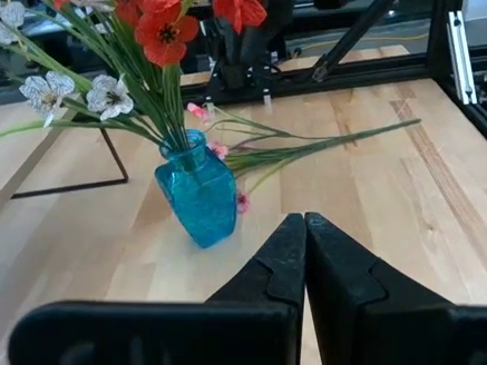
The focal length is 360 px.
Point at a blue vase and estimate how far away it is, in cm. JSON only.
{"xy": [195, 177], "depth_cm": 35.9}
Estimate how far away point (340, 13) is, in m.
0.871
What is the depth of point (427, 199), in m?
0.420
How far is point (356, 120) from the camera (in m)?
0.581
